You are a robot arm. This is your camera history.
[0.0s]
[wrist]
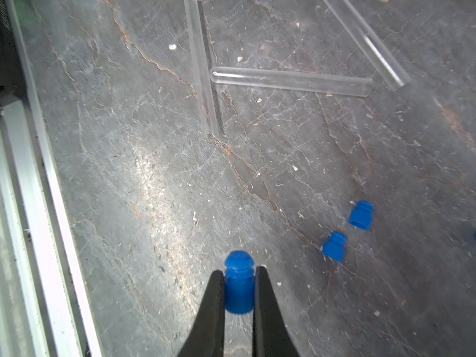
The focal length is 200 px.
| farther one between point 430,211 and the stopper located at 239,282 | point 430,211 |
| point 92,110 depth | 0.202 m |
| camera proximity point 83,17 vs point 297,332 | point 297,332 |
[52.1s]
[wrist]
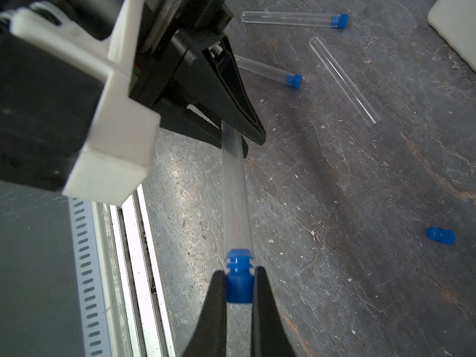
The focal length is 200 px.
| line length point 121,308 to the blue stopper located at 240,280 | 0.286 m |
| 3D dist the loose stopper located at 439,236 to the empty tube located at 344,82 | 0.214 m |
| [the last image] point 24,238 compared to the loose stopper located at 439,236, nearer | the loose stopper located at 439,236 |
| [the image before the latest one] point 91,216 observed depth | 0.191 m |
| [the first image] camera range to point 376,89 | 0.195 m |
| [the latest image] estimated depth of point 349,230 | 0.259 m |
